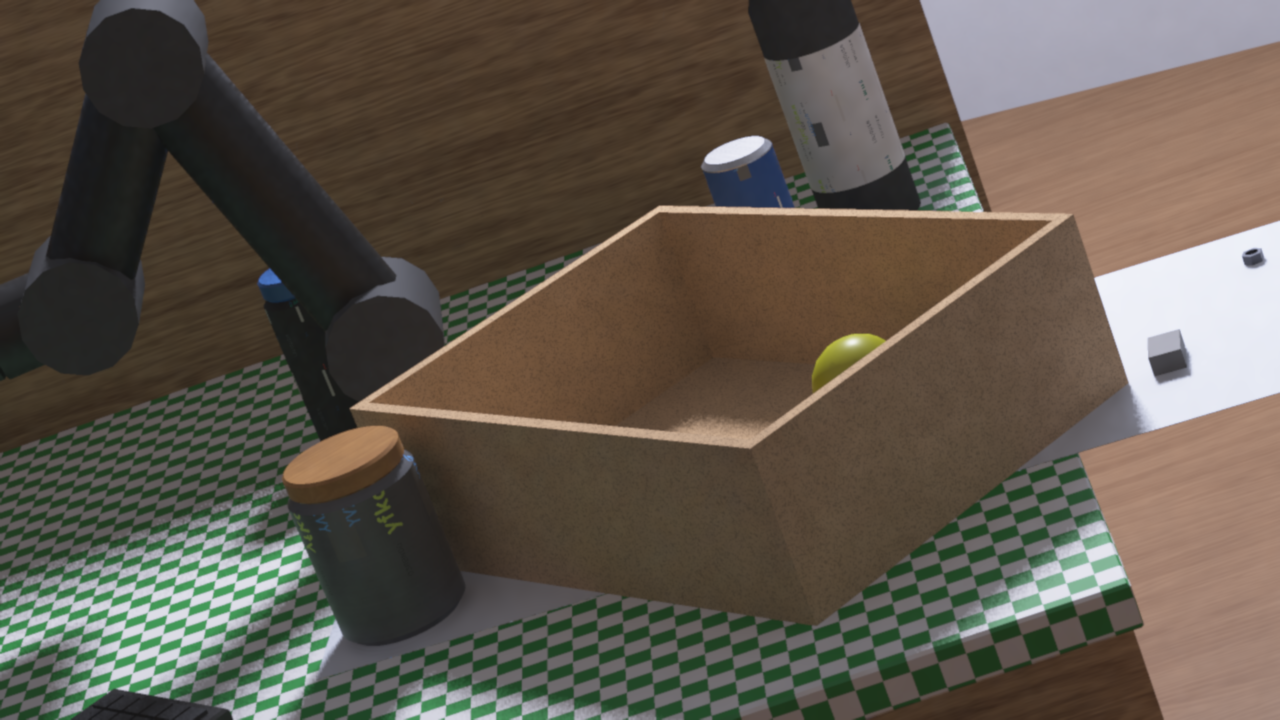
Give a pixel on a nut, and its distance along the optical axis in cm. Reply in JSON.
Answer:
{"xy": [1252, 256], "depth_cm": 230.3}

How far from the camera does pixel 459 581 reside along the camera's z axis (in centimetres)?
224.8

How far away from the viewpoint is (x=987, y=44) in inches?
186.22

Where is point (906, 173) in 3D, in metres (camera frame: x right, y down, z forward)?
(0.202, -0.142, 2.630)

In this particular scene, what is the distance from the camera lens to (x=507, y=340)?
237.2 cm

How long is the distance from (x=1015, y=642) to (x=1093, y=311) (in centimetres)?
29.9

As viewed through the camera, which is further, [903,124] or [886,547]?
[903,124]

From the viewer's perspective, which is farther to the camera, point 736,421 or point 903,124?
point 903,124

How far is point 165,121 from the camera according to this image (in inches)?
92.78

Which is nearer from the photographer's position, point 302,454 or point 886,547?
point 886,547

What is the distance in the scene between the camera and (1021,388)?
2.137 meters

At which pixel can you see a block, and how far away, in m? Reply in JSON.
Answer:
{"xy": [1166, 352], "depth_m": 2.188}

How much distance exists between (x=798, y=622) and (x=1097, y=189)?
238.3 centimetres

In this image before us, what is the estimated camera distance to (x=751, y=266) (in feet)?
7.900

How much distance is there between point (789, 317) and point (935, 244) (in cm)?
18.1

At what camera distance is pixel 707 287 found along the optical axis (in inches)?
96.73

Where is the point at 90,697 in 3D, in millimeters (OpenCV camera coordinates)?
(-370, 227, 2328)

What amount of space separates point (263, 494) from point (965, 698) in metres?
0.724

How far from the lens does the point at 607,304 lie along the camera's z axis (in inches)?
95.58
